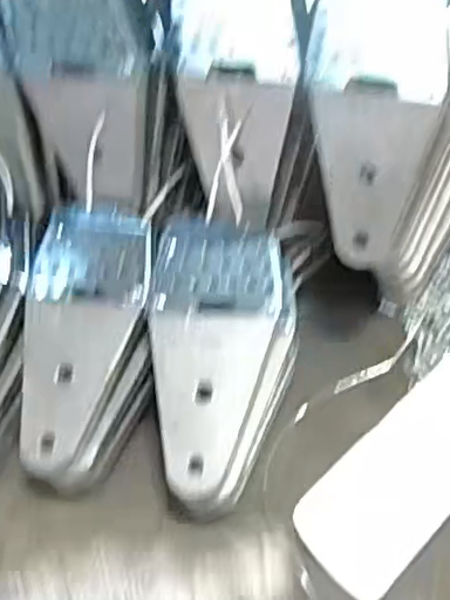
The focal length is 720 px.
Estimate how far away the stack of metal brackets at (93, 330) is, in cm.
39.6
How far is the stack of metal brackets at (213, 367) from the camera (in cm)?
39.6
